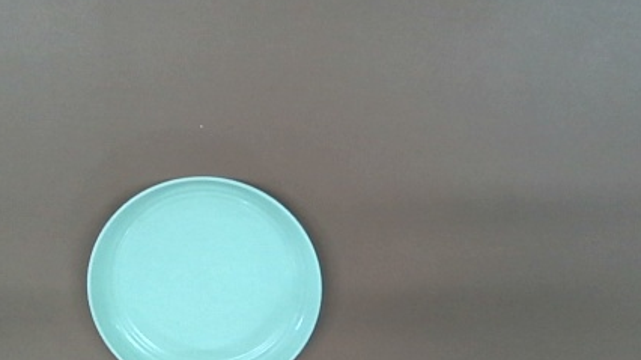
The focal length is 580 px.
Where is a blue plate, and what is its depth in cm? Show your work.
Location: (205, 271)
Endpoints: (88, 286), (321, 286)
Span in the image = 321 − 88 = 233 px
Physical span ≈ 19.7 cm
Distance from the camera = focal length × physical span / span in the image = 580 × 19.7 / 233 = 49.0 cm
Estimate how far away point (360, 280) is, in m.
0.517
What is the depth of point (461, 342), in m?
0.535
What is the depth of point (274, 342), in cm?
52.1
